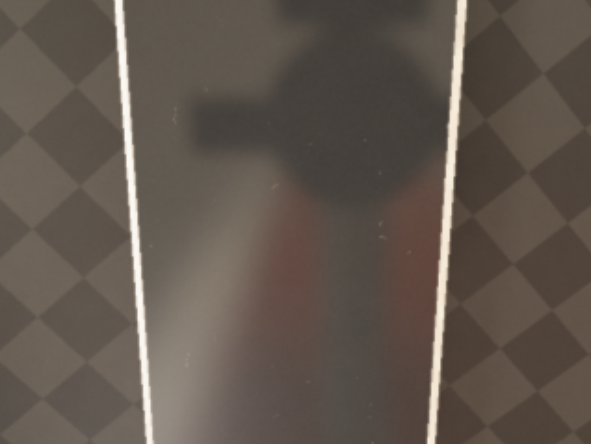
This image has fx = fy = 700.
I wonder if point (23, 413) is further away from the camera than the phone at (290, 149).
yes

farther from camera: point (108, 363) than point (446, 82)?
yes

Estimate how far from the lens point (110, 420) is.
about 0.178 metres

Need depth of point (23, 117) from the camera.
about 0.156 metres

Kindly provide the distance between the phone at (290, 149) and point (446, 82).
about 0.035 metres

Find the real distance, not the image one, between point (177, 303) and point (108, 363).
about 0.029 metres

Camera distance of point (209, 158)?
about 0.147 metres

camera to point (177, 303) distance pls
about 0.158 metres

